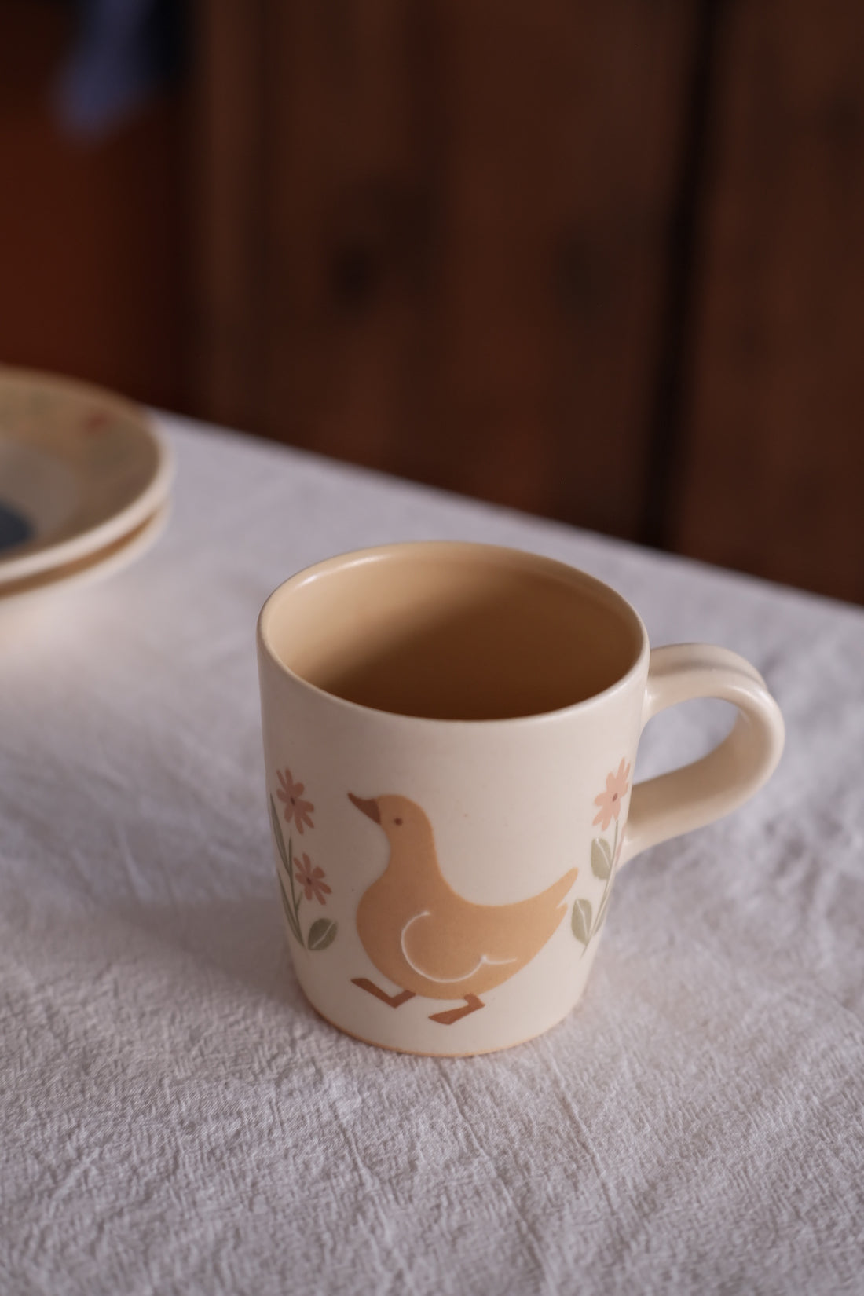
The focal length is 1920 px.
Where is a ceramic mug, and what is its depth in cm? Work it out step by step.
Pixel: (472, 783)
Opposite edges: (367, 1040), (561, 565)
Size in the image = sqrt((561 - 367)^2 + (1040 - 565)^2) = 513 px
Physical size: about 10.9 cm
Depth = focal length * physical size / size in the image = 1920 * 10.9 / 513 = 40.8 cm
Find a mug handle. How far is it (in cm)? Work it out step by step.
Pixel: (722, 763)
Opposite edges: (624, 862), (734, 655)
Size in the image = sqrt((734 - 624)^2 + (862 - 655)^2) = 234 px
Physical size: about 5.2 cm
Depth = focal length * physical size / size in the image = 1920 * 5.2 / 234 = 42.7 cm
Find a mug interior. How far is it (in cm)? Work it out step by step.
Pixel: (451, 631)
Opposite edges: (261, 621), (642, 639)
Size in the image = sqrt((642 - 261)^2 + (639 - 621)^2) = 381 px
Physical size: about 8.9 cm
Depth = focal length * physical size / size in the image = 1920 * 8.9 / 381 = 44.9 cm
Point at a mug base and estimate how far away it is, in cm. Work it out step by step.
Pixel: (437, 1050)
Opposite edges: (309, 1006), (574, 1011)
Size in the image = sqrt((574 - 309)^2 + (1011 - 1006)^2) = 265 px
Physical size: about 5.7 cm
Depth = focal length * physical size / size in the image = 1920 * 5.7 / 265 = 41.3 cm
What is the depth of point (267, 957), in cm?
44.3
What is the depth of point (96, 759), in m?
0.511
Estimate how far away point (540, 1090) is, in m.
0.410
